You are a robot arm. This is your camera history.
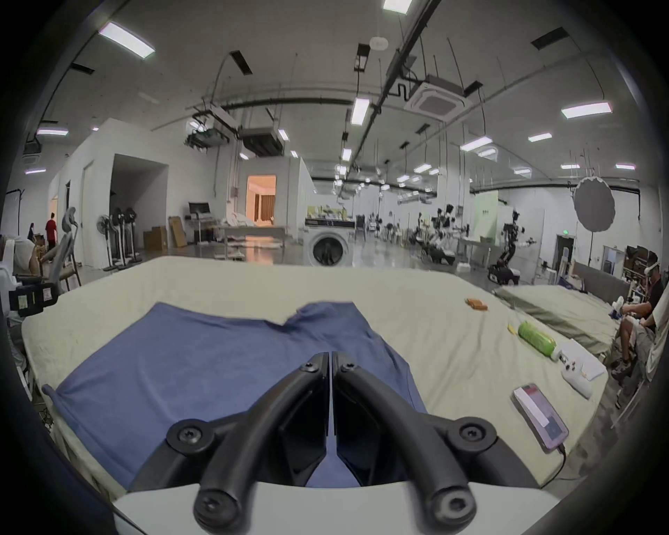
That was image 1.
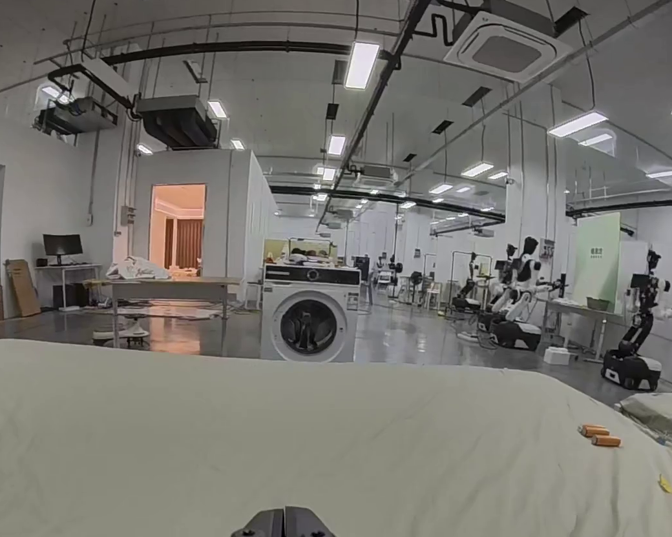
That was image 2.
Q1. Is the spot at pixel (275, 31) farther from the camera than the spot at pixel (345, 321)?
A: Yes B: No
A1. A: Yes

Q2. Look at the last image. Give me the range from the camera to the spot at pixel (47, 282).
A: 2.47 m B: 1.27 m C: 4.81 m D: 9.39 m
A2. C: 4.81 m

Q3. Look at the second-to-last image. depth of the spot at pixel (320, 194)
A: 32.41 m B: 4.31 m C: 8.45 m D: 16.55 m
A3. C: 8.45 m

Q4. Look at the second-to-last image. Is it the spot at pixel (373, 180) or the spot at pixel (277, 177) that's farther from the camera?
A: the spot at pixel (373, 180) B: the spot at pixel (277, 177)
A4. A: the spot at pixel (373, 180)

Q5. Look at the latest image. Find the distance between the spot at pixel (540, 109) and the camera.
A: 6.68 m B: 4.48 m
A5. A: 6.68 m

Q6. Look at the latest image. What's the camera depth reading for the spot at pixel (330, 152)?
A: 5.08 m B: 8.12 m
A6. B: 8.12 m

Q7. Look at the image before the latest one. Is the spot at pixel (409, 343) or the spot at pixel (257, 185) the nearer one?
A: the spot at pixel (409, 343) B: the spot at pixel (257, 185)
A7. A: the spot at pixel (409, 343)

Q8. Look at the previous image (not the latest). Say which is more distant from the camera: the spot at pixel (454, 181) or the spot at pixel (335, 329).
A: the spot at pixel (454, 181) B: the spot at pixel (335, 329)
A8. A: the spot at pixel (454, 181)

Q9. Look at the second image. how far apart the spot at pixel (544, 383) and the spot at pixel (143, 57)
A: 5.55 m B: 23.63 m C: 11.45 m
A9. A: 5.55 m

